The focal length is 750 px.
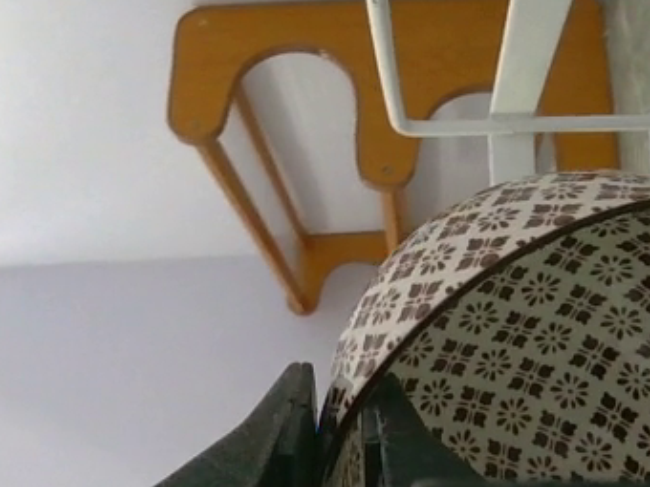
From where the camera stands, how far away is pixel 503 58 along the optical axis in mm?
200

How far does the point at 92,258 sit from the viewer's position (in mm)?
1085

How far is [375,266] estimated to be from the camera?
104.6cm

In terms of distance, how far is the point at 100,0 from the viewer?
1.856ft

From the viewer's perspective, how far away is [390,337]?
0.406 feet

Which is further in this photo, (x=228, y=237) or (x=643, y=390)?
(x=228, y=237)

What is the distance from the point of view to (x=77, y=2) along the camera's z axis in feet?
1.866

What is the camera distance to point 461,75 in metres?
0.524

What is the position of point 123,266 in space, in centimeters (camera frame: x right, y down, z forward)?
(-28.8, 3.4, 109.7)

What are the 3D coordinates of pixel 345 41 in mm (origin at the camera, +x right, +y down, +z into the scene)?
(15, -143, 544)

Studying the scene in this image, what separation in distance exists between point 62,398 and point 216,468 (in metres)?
1.033

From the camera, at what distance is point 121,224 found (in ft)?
3.184

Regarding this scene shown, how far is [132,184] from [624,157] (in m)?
0.559

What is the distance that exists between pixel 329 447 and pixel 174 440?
93.1cm

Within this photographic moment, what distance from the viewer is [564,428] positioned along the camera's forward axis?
19.3 cm

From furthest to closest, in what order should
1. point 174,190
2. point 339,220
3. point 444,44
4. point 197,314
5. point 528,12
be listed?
point 197,314 → point 339,220 → point 174,190 → point 444,44 → point 528,12

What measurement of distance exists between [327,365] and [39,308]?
1.397 ft

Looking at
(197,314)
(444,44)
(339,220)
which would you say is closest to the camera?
(444,44)

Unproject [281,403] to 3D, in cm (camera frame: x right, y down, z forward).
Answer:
(-0.7, 2.5, 11.6)

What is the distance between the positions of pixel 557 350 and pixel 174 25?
1.583 ft

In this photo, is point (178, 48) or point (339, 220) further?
point (339, 220)

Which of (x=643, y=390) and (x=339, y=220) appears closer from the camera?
(x=643, y=390)

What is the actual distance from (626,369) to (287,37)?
42.1cm
